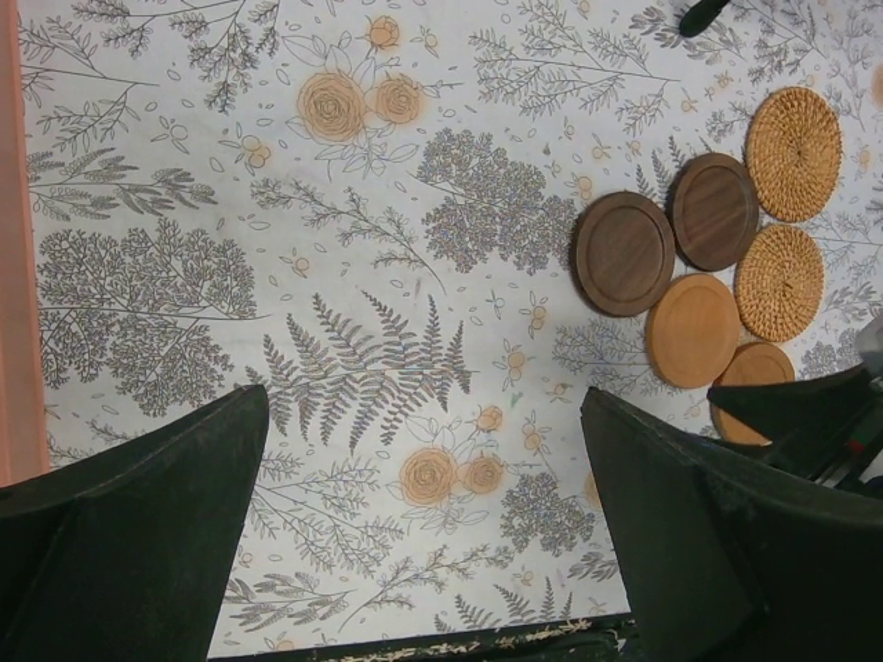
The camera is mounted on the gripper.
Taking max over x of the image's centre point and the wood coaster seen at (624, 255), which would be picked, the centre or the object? the object
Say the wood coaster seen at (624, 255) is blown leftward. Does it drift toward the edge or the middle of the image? the middle
